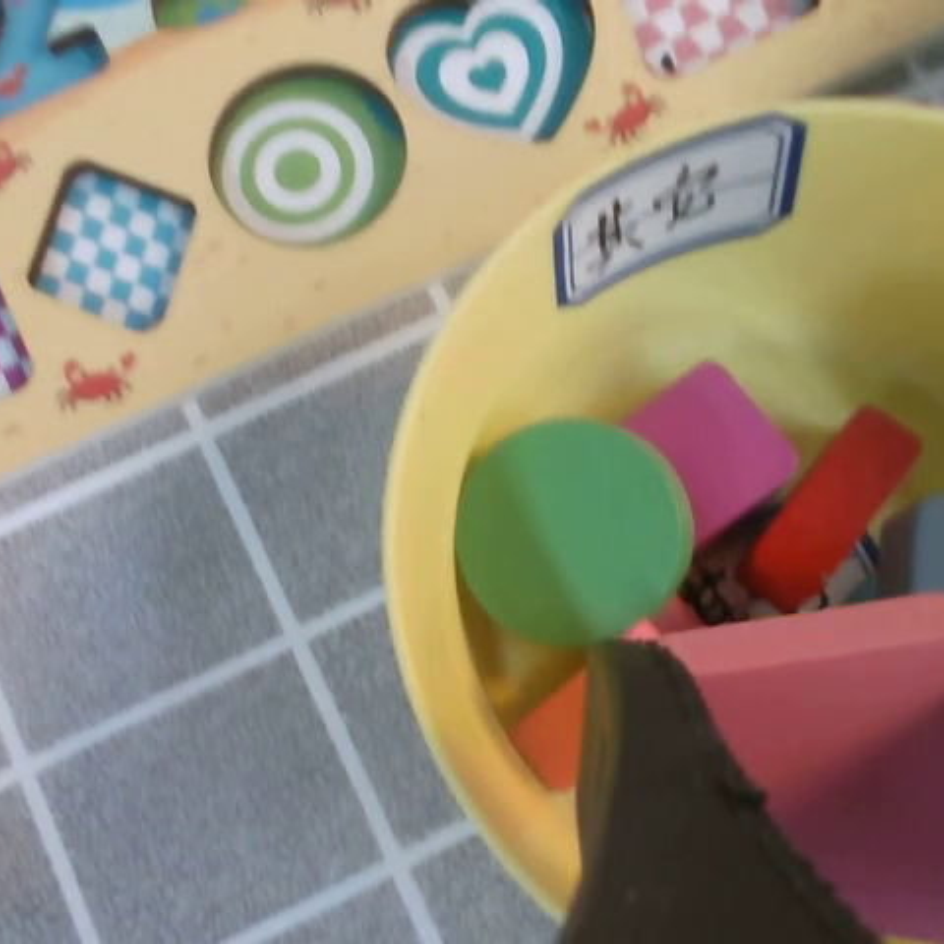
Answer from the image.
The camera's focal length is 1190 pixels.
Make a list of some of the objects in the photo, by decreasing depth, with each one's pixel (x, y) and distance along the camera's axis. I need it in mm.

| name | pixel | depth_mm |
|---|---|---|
| green round block | [301, 158] | 212 |
| red block | [836, 500] | 177 |
| green round block | [573, 531] | 167 |

